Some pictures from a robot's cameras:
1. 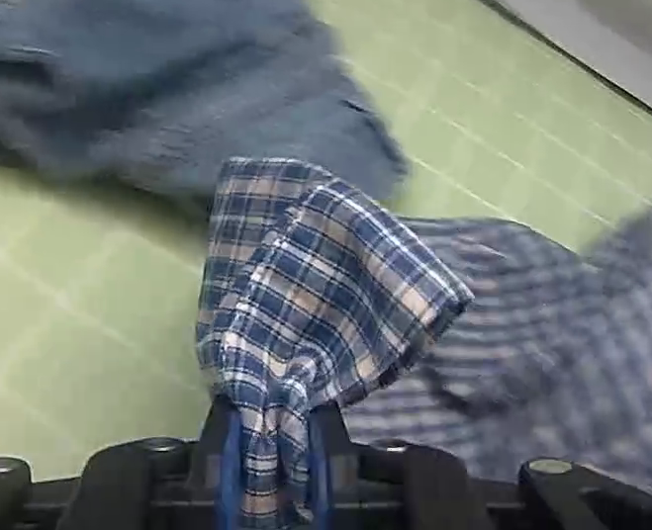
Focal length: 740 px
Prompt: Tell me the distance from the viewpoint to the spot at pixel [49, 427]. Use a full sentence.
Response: The camera's distance to the spot at pixel [49, 427] comes out to 25.8 centimeters.

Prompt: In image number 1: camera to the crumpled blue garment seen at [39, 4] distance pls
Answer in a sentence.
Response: In camera coordinates, the crumpled blue garment seen at [39, 4] has a depth of 30.0 centimeters.

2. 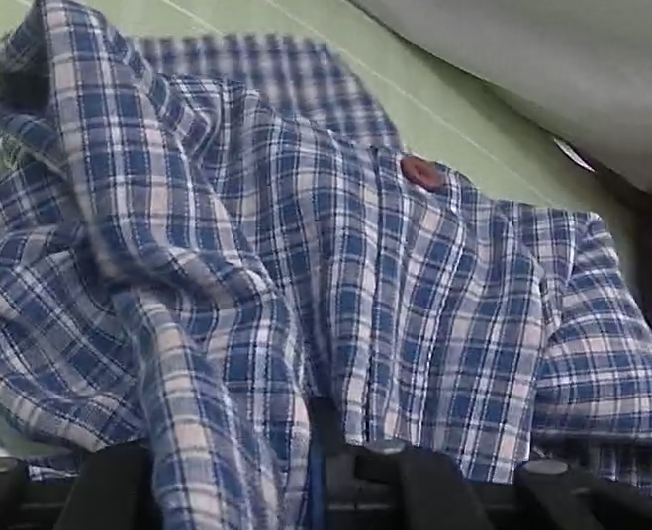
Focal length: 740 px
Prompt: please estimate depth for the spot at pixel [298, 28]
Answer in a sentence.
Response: By my estimate, the spot at pixel [298, 28] is 44.6 centimeters from the camera.

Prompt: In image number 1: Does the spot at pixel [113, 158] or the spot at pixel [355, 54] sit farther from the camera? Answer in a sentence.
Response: Depth comparison of the spot at pixel [113, 158] and the spot at pixel [355, 54]: the farther is the spot at pixel [355, 54].

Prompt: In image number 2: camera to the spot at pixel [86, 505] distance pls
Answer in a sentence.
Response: The camera sees the spot at pixel [86, 505] at a depth of 8.0 centimeters.

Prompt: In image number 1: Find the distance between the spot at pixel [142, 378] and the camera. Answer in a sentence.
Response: Measured from the camera, the spot at pixel [142, 378] is 28.3 centimeters away.

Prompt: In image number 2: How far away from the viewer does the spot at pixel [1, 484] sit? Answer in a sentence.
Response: Seen from the camera, the spot at pixel [1, 484] lies at a depth of 8.3 centimeters.

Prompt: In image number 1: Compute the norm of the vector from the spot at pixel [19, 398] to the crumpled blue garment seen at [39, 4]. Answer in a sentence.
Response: A string stretched from the spot at pixel [19, 398] to the crumpled blue garment seen at [39, 4] would measure 17.8 centimeters.

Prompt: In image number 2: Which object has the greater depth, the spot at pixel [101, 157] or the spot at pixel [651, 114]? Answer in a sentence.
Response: Between the spot at pixel [101, 157] and the spot at pixel [651, 114], the one lying at greater depth is the spot at pixel [651, 114].

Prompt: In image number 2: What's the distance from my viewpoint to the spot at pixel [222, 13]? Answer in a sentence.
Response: The image puts the spot at pixel [222, 13] at a depth of 40.2 centimeters.

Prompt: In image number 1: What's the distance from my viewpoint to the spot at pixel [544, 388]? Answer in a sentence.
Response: The distance from the camera to the spot at pixel [544, 388] is 30.0 centimeters.

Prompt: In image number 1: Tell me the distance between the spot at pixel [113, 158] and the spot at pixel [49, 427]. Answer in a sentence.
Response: The estimated distance from the spot at pixel [49, 427] to the spot at pixel [113, 158] is 11.7 centimeters.

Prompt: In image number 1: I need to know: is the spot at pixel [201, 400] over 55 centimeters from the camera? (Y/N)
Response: N

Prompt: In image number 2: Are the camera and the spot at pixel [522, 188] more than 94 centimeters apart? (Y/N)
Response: N

